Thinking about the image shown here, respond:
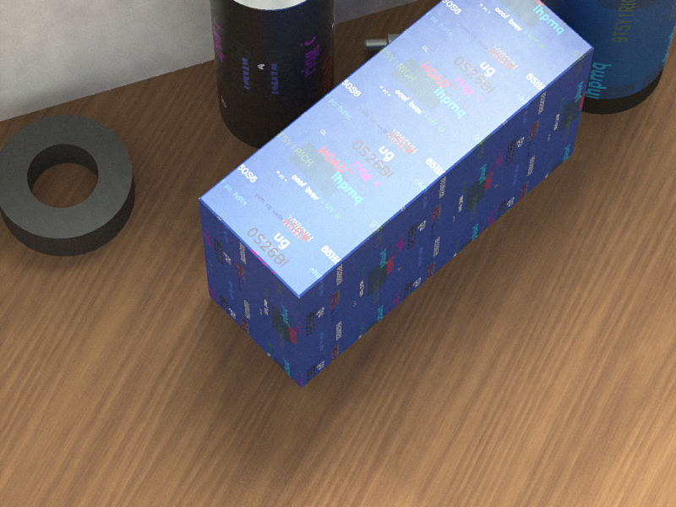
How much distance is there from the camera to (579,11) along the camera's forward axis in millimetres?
1015

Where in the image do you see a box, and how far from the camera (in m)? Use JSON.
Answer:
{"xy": [392, 176], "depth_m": 0.963}

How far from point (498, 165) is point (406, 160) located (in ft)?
0.192

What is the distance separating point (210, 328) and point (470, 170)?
143mm

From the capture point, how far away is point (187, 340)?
1039 millimetres

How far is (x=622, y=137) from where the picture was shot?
3.550 feet

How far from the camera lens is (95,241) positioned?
105.0 cm

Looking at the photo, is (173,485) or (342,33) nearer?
(173,485)

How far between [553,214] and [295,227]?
16.1cm

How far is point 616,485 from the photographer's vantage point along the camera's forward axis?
3.318ft

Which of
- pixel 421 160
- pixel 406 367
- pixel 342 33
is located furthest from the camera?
pixel 342 33

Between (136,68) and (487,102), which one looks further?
(136,68)

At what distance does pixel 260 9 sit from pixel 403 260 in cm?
12.7

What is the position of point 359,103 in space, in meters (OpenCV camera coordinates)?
(0.009, -0.062, 0.977)

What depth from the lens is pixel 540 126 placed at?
1011 mm

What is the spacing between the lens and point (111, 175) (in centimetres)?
105.2

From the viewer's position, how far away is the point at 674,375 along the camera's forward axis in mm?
1033

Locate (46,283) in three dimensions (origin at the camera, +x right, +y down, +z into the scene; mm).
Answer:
(-130, 13, 1050)
